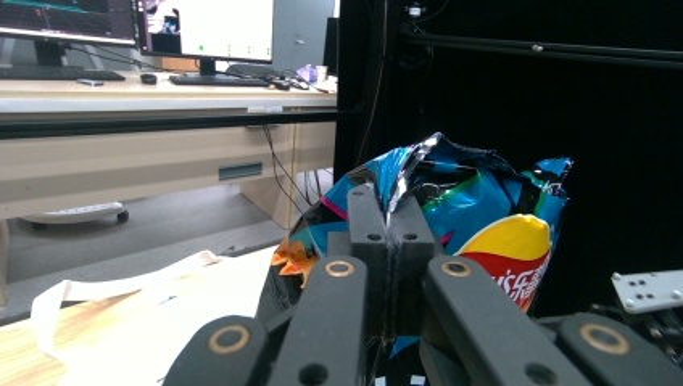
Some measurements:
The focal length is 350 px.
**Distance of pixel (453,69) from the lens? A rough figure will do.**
1.40 metres

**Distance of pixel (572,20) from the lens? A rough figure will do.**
1.04 metres

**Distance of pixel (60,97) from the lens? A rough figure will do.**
1.12 metres

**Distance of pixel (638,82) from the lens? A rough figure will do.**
0.95 metres

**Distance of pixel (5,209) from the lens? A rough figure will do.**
1.15 metres

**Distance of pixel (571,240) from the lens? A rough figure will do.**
1.18 metres

